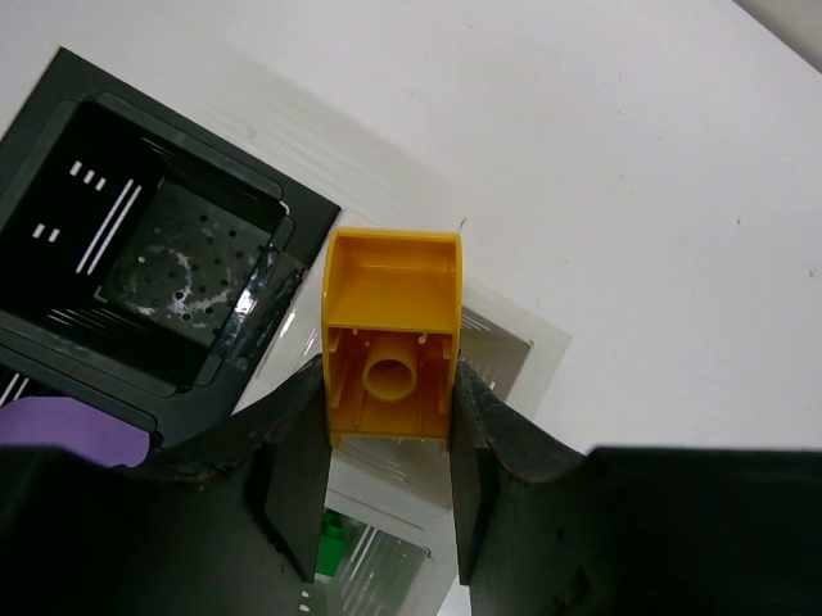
How wide is the yellow-orange lego seen at column 389, row 331, for grasping purposes in centimetres?
=> 3.3
For my depth test, please say which of the white container seen at column 516, row 344 and the green lego seen at column 334, row 539 is the farther object.
=> green lego
I'm trying to tell which is farther from the camera, the black container seen at column 141, row 244 or the yellow-orange lego seen at column 389, row 331.
=> black container
Work out how far the yellow-orange lego seen at column 389, row 331 is from the green lego seen at column 334, row 539. Report lengths in centimetres.
=> 17.3
Tell me the distance from the camera to the purple lego seen at column 71, row 430. Report lengths in centimetres.
=> 20.7
